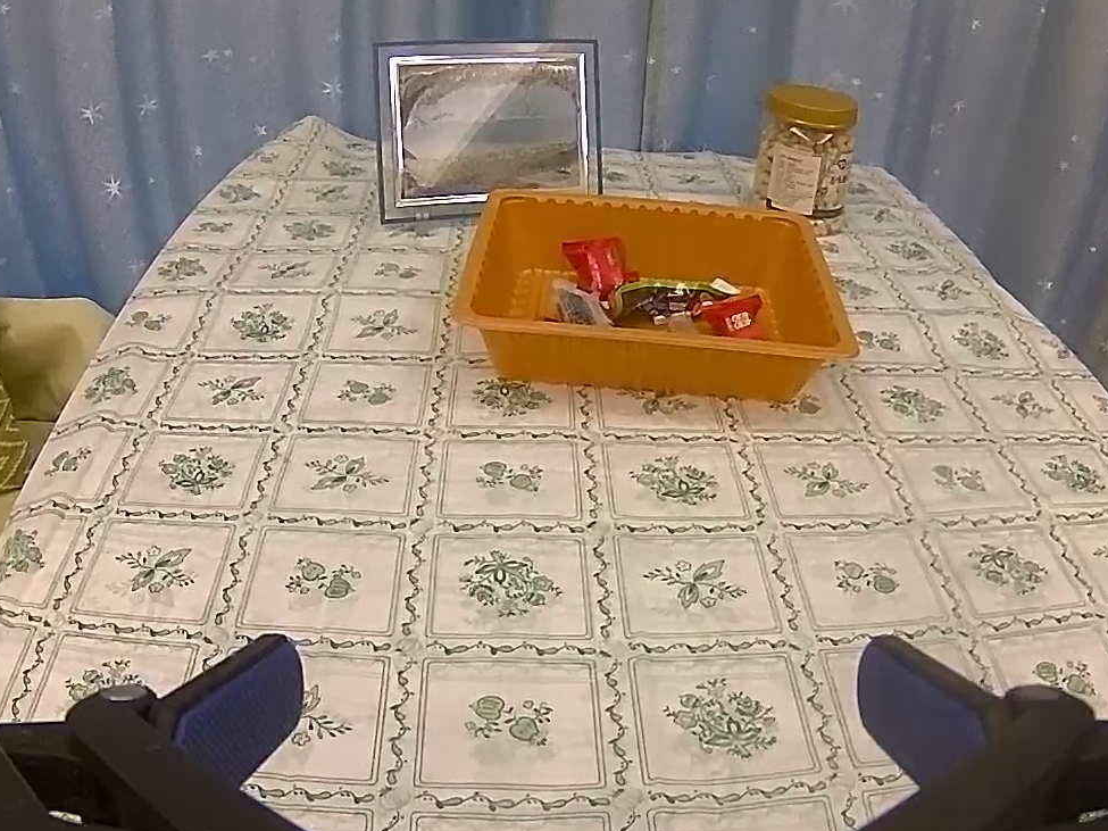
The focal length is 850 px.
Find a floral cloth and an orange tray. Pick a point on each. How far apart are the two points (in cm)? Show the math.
Floral cloth: at (581, 628), depth ≈ 42.6 cm
Orange tray: at (771, 252), depth ≈ 69.9 cm
Gap in the image plane ≈ 30.1 cm
Depth gap = 69.9 − 42.6 = 27.3 cm
Total distance = √(gap in the image plane² + depth gap²) = √(30.1² + 27.3²) = 40.6 cm
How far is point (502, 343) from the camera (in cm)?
56.4
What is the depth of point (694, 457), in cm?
54.1
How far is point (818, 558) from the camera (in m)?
0.470
